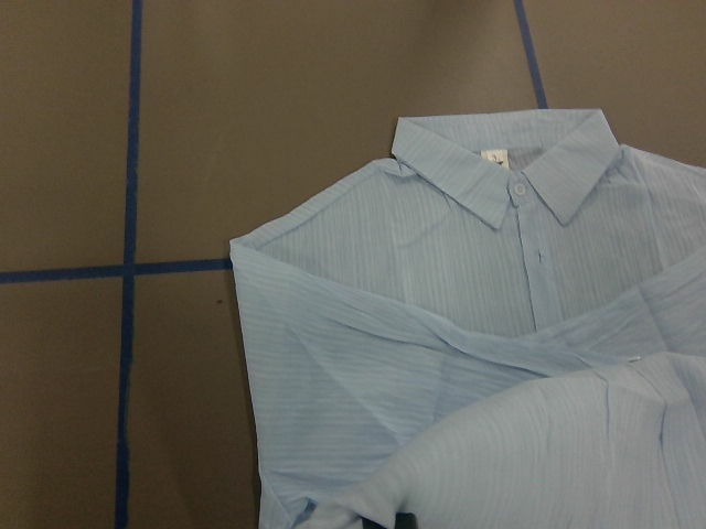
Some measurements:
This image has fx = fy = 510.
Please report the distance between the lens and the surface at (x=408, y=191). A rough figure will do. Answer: 48 centimetres
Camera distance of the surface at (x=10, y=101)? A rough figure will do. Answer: 47 centimetres
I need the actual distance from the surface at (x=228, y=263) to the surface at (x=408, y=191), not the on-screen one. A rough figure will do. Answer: 18 centimetres
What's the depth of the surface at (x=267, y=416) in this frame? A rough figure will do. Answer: 41 centimetres
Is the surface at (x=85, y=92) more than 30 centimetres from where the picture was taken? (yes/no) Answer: yes
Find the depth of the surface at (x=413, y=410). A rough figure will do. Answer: 42 centimetres
